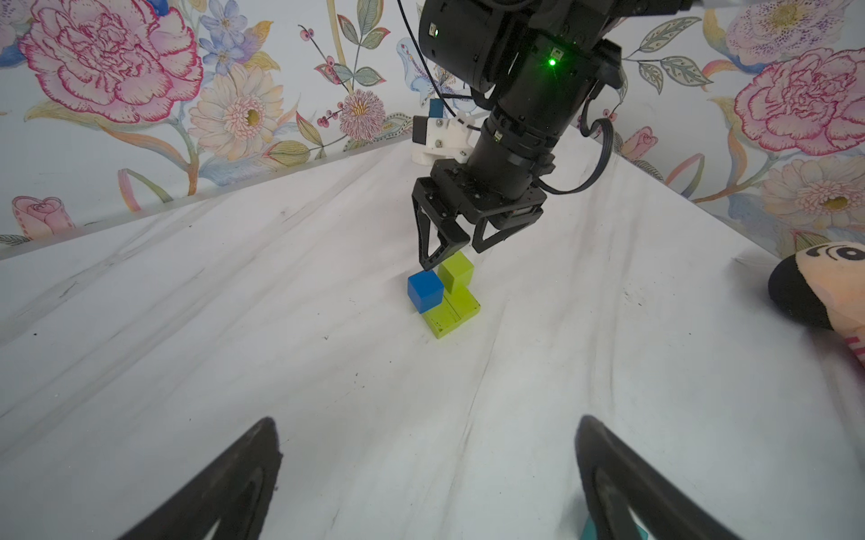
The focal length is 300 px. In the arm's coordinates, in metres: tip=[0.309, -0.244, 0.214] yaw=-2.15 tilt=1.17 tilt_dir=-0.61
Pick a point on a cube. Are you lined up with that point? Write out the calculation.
Cube: pixel (425, 284)
Going straight down, the gripper lands at: (407, 500)
Gap right in the image ≈ 0.012 m
Gap up in the image ≈ 0.172 m
Image right, in the arm's axes = (cos(yaw), sin(yaw)) = (cos(-2.15), sin(-2.15)) = (-0.547, -0.837)
Image up, in the arm's axes = (-sin(yaw), cos(yaw)) = (0.837, -0.547)
Move = gap right × image right + gap up × image up = 0.012 × (-0.547, -0.837) + 0.172 × (0.837, -0.547) = (0.137, -0.104) m
Target = tip + move = (0.309, -0.244) + (0.137, -0.104) = (0.446, -0.348) m
Length of the move = √(0.137² + (-0.104)²) = 0.172 m
Lined up (within 0.02 m)? 0.172 ≥ 0.02, so no
